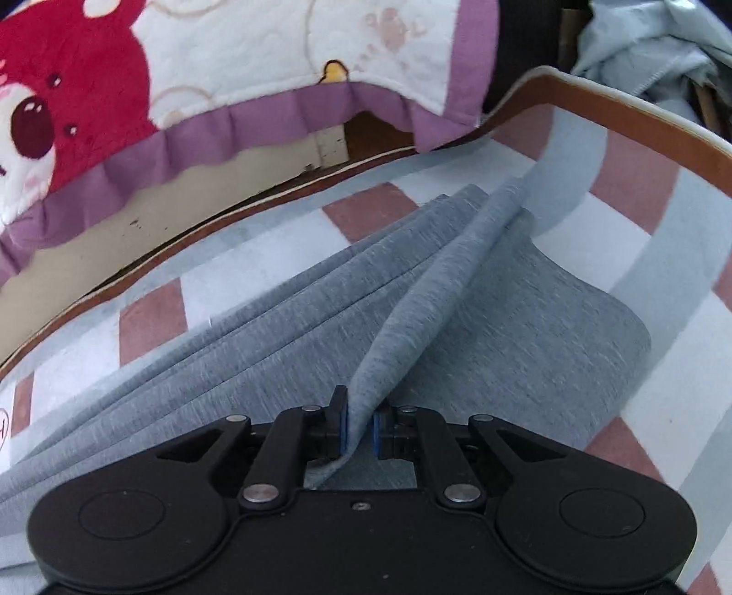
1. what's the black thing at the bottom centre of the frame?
It's the robot's two-fingered gripper.
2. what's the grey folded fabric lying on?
It's lying on a checked cloth surface.
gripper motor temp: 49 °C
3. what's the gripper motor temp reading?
The gripper motor temp reads 49 °C.
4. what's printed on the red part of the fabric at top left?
It has a cartoon animal face printed on it.
5. Tell me how far into the scene the checked mat at (632, 154) sits, measured from the camera.
17.6 cm
